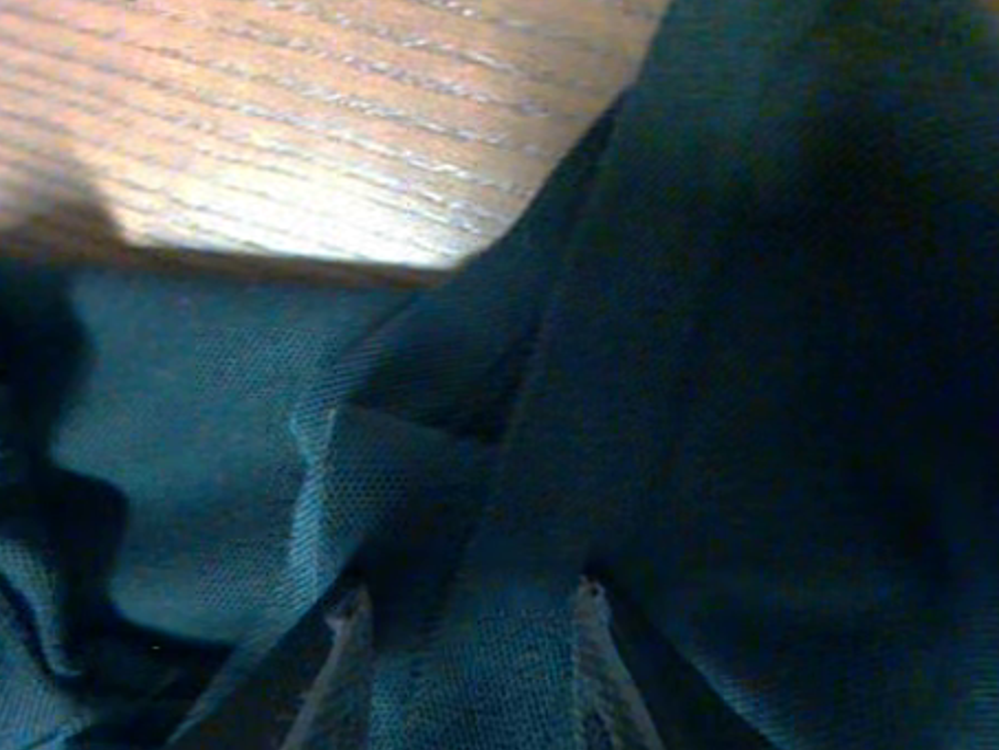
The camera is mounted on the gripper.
Operator: If the end effector should aim straight at the garment at (694, 495), what in-plane move is needed (meters)?
Robot: Right by 0.031 meters and up by 0.013 meters.
Operator: I need the approach-axis distance from the fingertips to the garment at (694, 495). (in meters)
Robot: Approx. 0.012 meters.
